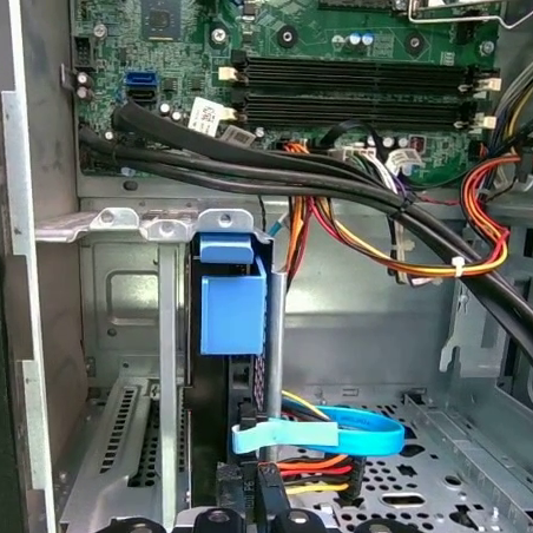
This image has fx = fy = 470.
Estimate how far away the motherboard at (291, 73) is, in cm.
26.5
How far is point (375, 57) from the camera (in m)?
0.268
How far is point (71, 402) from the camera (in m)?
0.258
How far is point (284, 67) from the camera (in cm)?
26.2
